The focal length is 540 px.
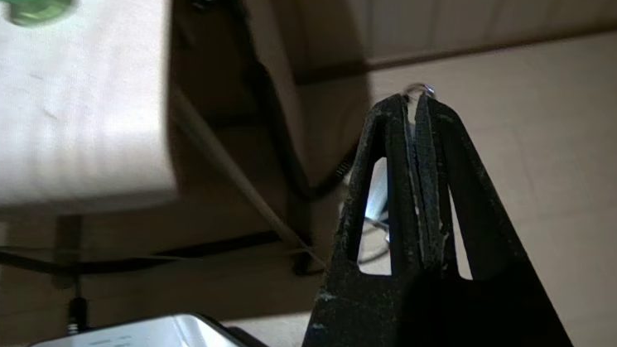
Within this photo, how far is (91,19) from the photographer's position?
0.364m

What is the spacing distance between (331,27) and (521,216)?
1.666 feet

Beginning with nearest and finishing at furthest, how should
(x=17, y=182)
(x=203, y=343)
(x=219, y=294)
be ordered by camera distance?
(x=17, y=182) → (x=203, y=343) → (x=219, y=294)

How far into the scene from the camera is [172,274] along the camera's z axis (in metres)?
1.043

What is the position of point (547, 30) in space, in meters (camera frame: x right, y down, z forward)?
(0.440, -0.263, 0.929)

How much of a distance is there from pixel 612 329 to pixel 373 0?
2.296ft

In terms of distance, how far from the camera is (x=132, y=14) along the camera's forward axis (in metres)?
0.362

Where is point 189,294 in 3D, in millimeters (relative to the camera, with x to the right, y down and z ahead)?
(-215, 220, 1028)

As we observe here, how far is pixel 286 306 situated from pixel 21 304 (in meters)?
0.492

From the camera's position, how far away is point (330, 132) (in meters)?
1.017

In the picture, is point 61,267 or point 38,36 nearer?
point 38,36

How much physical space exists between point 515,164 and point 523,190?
0.053 meters

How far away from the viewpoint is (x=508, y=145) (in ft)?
3.366

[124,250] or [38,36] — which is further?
[124,250]

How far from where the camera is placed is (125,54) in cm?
35.3

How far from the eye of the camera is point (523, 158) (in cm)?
101.4

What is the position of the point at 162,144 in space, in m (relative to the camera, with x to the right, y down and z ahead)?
(-0.086, -0.018, 0.332)

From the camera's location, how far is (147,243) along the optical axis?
107.7 centimetres

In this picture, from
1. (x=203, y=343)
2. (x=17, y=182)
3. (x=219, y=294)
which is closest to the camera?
(x=17, y=182)

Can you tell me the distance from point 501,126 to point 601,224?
263 millimetres

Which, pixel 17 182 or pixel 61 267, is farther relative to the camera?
pixel 61 267

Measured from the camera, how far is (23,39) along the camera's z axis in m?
0.367

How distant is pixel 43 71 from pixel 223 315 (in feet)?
2.396
